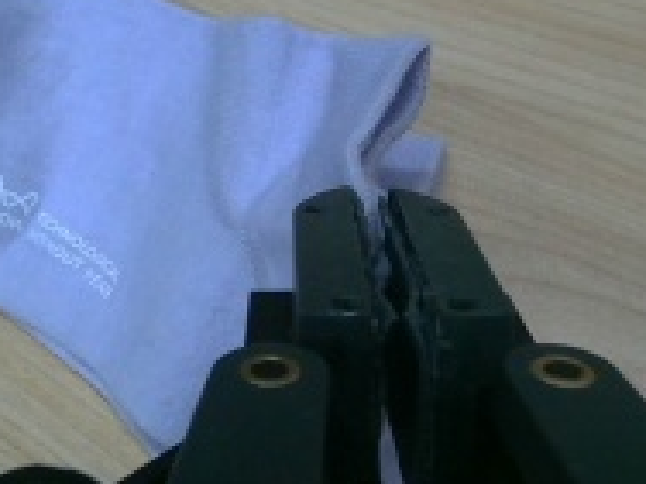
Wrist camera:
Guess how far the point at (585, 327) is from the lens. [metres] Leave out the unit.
0.156
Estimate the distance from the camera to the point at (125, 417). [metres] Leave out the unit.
0.154
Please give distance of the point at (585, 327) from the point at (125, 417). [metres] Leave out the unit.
0.096
